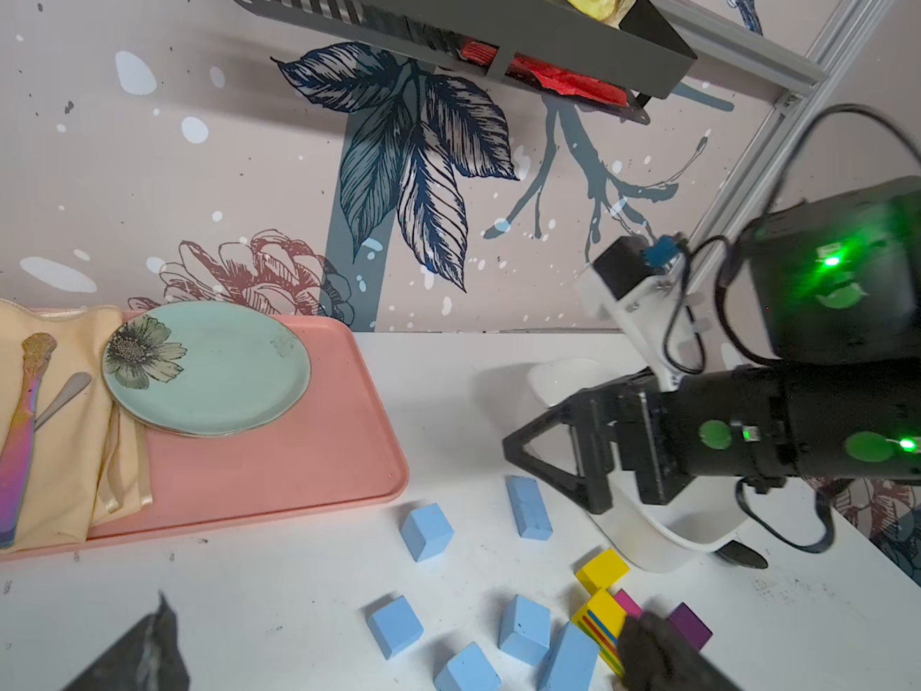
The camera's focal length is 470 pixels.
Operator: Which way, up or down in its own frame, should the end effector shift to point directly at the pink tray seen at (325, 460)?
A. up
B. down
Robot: B. down
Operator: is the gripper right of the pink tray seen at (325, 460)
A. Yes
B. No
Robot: A. Yes
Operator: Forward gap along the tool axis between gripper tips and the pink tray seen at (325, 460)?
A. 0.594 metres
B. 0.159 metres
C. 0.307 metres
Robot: C. 0.307 metres
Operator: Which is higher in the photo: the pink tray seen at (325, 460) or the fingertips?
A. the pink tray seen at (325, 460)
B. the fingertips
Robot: A. the pink tray seen at (325, 460)
